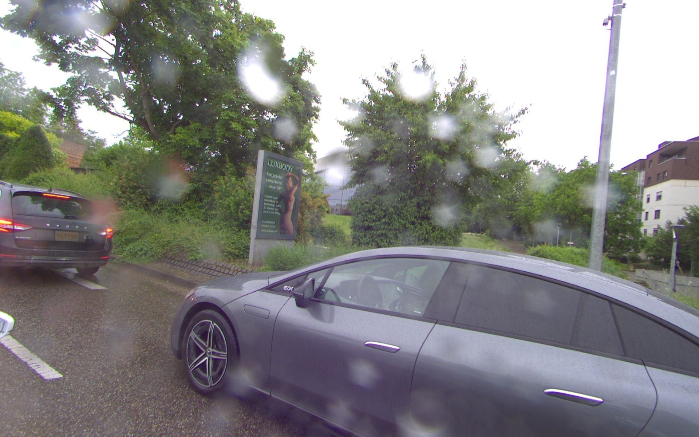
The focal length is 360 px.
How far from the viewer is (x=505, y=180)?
23.1ft

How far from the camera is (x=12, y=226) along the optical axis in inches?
207

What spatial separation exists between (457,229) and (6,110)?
173 feet

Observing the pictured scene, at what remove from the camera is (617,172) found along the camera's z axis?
38105mm

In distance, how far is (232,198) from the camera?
9733 millimetres

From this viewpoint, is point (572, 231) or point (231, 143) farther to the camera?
point (572, 231)

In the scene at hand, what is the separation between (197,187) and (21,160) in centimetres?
1756

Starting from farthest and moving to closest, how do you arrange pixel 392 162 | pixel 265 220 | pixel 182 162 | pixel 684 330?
pixel 182 162, pixel 265 220, pixel 392 162, pixel 684 330

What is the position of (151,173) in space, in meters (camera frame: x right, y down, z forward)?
(-6.48, -1.71, 11.67)

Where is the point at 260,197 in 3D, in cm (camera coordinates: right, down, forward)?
(-204, -67, 812)

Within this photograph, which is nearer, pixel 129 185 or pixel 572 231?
pixel 129 185

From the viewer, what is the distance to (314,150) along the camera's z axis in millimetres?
26511

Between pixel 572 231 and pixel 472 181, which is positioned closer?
pixel 472 181

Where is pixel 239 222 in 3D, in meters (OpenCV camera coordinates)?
(-3.02, -0.16, 9.73)

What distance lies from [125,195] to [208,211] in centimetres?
288

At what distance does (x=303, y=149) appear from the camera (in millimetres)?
14619

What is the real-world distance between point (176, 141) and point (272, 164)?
3.65m

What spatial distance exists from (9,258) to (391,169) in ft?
21.6

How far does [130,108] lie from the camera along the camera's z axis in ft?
39.9

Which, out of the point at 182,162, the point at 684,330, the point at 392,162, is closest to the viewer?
the point at 684,330

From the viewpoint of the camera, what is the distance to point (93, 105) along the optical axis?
1414cm

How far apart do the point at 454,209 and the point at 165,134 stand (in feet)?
31.9

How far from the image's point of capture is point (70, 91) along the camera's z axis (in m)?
13.5
